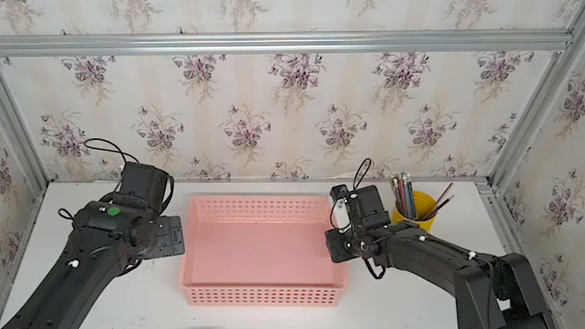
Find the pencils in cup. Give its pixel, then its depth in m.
(398, 182), 0.994 m
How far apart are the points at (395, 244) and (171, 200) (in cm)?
34.7
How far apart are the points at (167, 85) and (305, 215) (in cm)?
43.2
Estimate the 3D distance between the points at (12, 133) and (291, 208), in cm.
67.1
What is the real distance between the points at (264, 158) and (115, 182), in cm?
39.4
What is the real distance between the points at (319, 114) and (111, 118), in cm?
49.1
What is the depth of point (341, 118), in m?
1.145
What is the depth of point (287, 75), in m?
1.061
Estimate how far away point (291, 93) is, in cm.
109.3
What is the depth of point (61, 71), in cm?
102.2
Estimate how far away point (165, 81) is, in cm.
106.2
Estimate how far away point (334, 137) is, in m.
1.186
